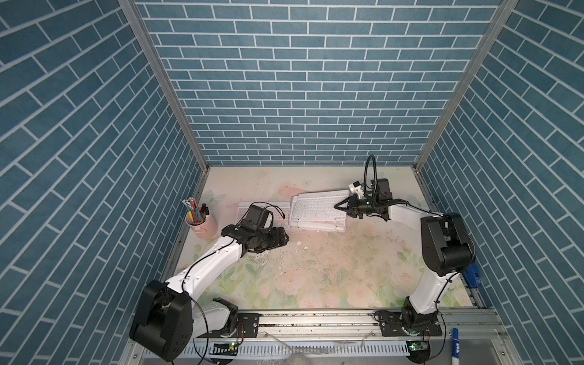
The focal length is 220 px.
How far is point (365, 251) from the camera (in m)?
0.931
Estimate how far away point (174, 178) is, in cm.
98.7
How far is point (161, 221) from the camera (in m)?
0.880
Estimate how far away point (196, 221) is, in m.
0.894
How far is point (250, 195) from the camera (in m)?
1.110
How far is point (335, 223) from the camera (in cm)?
99.1
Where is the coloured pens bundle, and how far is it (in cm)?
(198, 216), 88.9 cm
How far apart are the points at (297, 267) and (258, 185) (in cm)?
46.5
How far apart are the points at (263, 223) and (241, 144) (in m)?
0.610
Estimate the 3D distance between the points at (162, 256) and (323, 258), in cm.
64.8
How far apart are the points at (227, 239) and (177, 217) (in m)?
0.584
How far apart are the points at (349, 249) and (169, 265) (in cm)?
75.2
